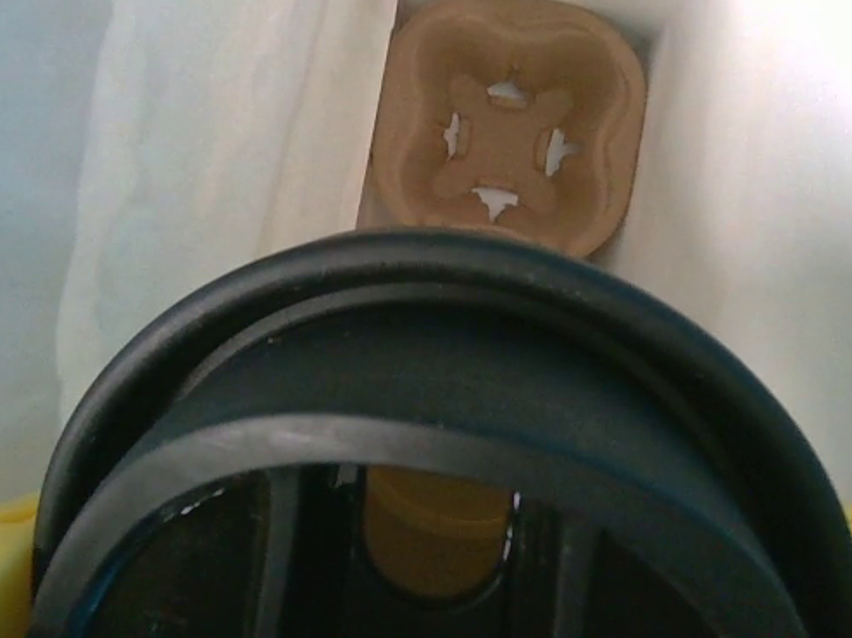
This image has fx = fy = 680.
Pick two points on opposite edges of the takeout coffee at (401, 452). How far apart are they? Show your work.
True span ≈ 7.6 cm
Endpoints: (56, 452), (813, 452)
Span in the image = 813 - 56 = 757 px
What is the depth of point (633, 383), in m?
0.064
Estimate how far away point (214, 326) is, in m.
0.066
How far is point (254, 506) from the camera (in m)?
0.062
